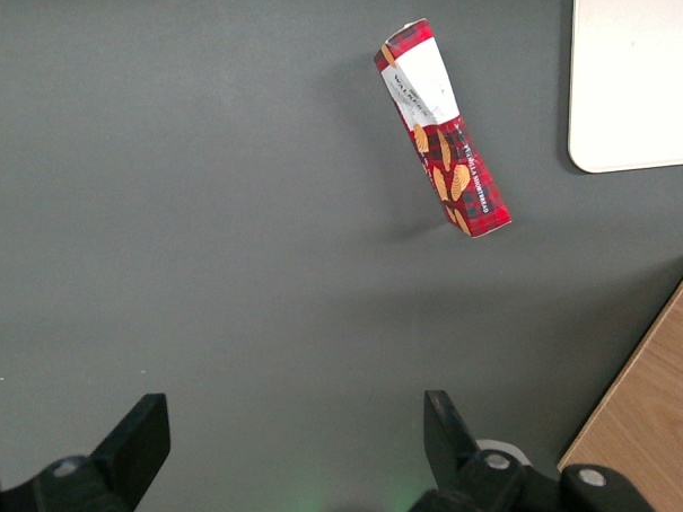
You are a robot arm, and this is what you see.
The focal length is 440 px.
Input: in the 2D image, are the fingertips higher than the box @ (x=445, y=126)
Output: no
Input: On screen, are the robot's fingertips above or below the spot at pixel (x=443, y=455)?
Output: above
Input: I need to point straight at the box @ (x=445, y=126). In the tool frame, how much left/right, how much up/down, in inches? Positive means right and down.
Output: +5.0, -5.1
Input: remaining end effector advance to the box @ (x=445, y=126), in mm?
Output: 271
